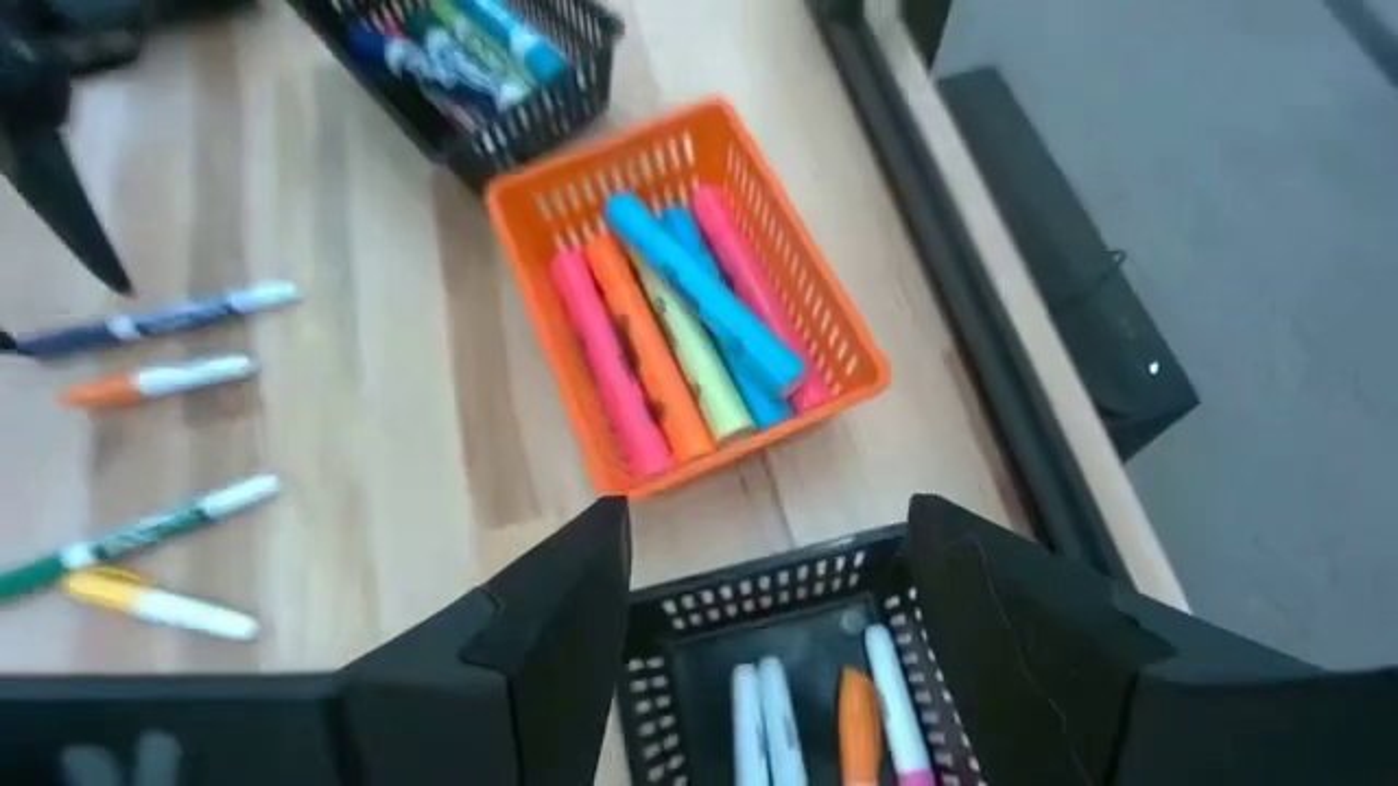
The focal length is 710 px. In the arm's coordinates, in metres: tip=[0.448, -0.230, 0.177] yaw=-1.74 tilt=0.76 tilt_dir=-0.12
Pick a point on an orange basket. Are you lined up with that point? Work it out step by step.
Orange basket: at (691, 149)
Spot straight below the gripper: (747, 625)
Offset right in the picture ≈ -0.023 m
Offset up in the picture ≈ 0.203 m
Picture right, in the arm's axes = (cos(yaw), sin(yaw)) = (cos(-1.74), sin(-1.74)) = (-0.168, -0.986)
Picture up, in the arm's axes = (-sin(yaw), cos(yaw)) = (0.986, -0.168)
Move = offset right * picture right + offset up * picture up = -0.023 * (-0.168, -0.986) + 0.203 * (0.986, -0.168) = (0.204, -0.011) m
Goal = tip + move = (0.448, -0.230) + (0.204, -0.011) = (0.652, -0.241) m
Length of the move = sqrt(0.204^2 + (-0.011)^2) = 0.204 m
Lined up (within 0.02 m)? 0.204 >= 0.02, so no
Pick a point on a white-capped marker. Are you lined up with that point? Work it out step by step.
White-capped marker: at (162, 380)
Spot straight below the gripper: (747, 625)
Offset right in the picture ≈ -0.272 m
Offset up in the picture ≈ 0.109 m
Picture right, in the arm's axes = (cos(yaw), sin(yaw)) = (cos(-1.74), sin(-1.74)) = (-0.168, -0.986)
Picture up, in the arm's axes = (-sin(yaw), cos(yaw)) = (0.986, -0.168)
Move = offset right * picture right + offset up * picture up = -0.272 * (-0.168, -0.986) + 0.109 * (0.986, -0.168) = (0.153, 0.250) m
Goal = tip + move = (0.448, -0.230) + (0.153, 0.250) = (0.601, 0.020) m
Length of the move = sqrt(0.153^2 + 0.250^2) = 0.293 m
Lined up (within 0.02 m)? 0.293 >= 0.02, so no
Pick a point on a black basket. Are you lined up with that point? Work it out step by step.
Black basket: at (483, 151)
Spot straight below the gripper: (747, 625)
Offset right in the picture ≈ -0.123 m
Offset up in the picture ≈ 0.212 m
Picture right, in the arm's axes = (cos(yaw), sin(yaw)) = (cos(-1.74), sin(-1.74)) = (-0.168, -0.986)
Picture up, in the arm's axes = (-sin(yaw), cos(yaw)) = (0.986, -0.168)
Move = offset right * picture right + offset up * picture up = -0.123 * (-0.168, -0.986) + 0.212 * (0.986, -0.168) = (0.230, 0.086) m
Goal = tip + move = (0.448, -0.230) + (0.230, 0.086) = (0.678, -0.144) m
Length of the move = sqrt(0.230^2 + 0.086^2) = 0.246 m
Lined up (within 0.02 m)? 0.246 >= 0.02, so no
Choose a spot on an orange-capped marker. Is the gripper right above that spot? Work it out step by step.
Orange-capped marker: at (861, 728)
Spot straight below the gripper: (747, 625)
Offset right in the picture ≈ 0.040 m
Offset up in the picture ≈ -0.036 m
Picture right, in the arm's axes = (cos(yaw), sin(yaw)) = (cos(-1.74), sin(-1.74)) = (-0.168, -0.986)
Picture up, in the arm's axes = (-sin(yaw), cos(yaw)) = (0.986, -0.168)
Move = offset right * picture right + offset up * picture up = 0.040 * (-0.168, -0.986) + (-0.036) * (0.986, -0.168) = (-0.042, -0.033) m
Goal = tip + move = (0.448, -0.230) + (-0.042, -0.033) = (0.406, -0.263) m
Length of the move = sqrt((-0.042)^2 + (-0.033)^2) = 0.053 m
Lined up (within 0.02 m)? 0.053 >= 0.02, so no
